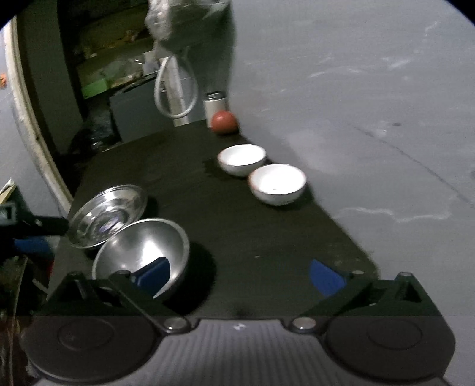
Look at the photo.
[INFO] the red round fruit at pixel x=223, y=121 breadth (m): 0.072
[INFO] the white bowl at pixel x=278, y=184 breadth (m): 0.086
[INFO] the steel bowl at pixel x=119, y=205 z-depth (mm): 379
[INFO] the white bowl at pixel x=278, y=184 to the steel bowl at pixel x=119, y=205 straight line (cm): 29.8
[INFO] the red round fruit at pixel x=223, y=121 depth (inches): 22.4
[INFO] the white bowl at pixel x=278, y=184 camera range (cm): 36.5
